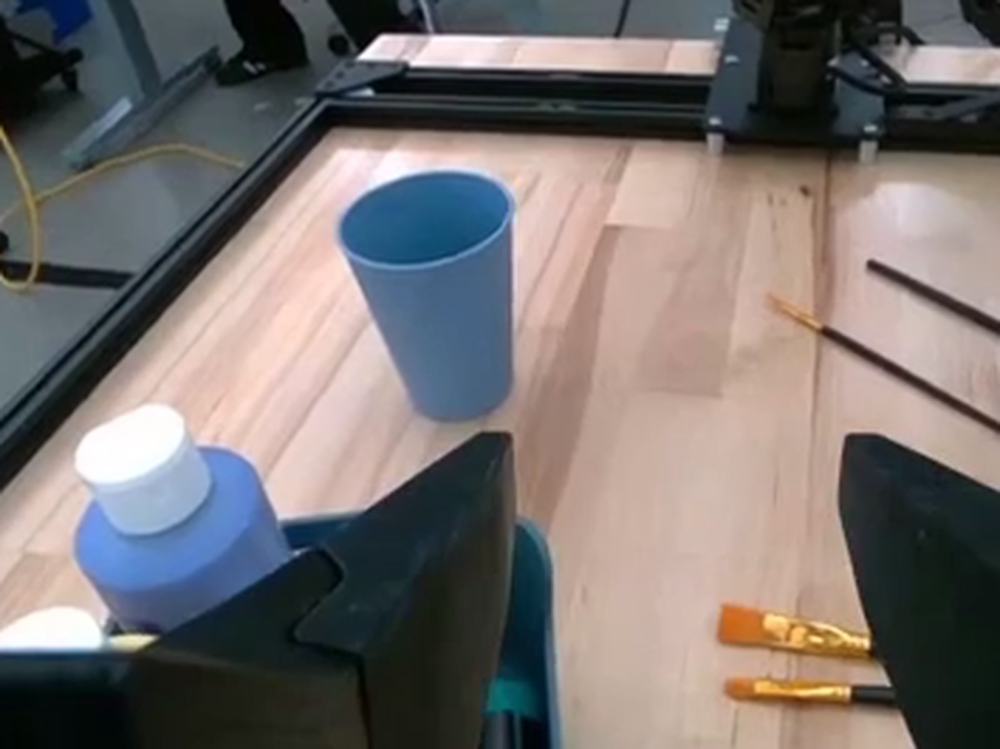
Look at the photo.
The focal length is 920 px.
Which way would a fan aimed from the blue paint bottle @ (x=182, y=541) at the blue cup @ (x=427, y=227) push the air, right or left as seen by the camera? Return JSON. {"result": "right"}
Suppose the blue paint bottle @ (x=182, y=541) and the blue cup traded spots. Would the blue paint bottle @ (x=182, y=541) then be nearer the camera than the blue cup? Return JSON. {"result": "no"}
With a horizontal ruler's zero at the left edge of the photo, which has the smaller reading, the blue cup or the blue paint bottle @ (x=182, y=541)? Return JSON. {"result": "the blue paint bottle"}
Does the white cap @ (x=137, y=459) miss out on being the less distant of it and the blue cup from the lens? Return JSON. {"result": "no"}
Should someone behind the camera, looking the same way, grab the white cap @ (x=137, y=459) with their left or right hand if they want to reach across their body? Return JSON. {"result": "right"}
